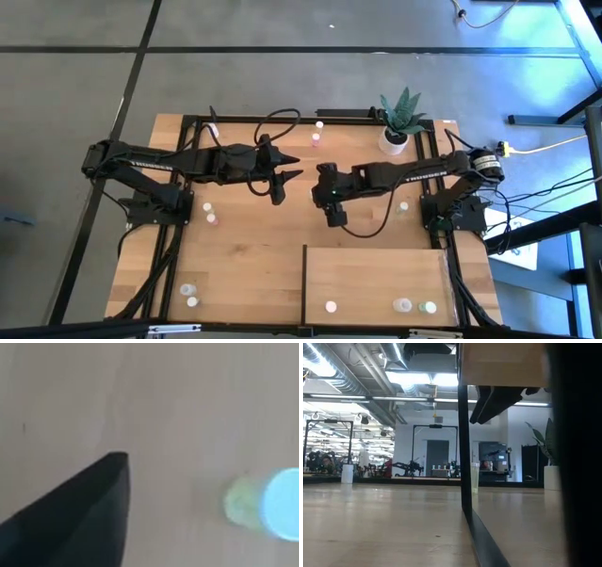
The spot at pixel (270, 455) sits 0.246 m from the camera.
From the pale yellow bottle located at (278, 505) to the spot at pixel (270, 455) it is 0.068 m.
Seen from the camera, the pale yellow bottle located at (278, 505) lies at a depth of 0.182 m.
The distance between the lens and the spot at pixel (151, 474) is 0.237 m.
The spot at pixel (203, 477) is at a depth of 0.240 m.
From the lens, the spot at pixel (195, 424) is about 0.242 m away.
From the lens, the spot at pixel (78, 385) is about 0.235 m away.
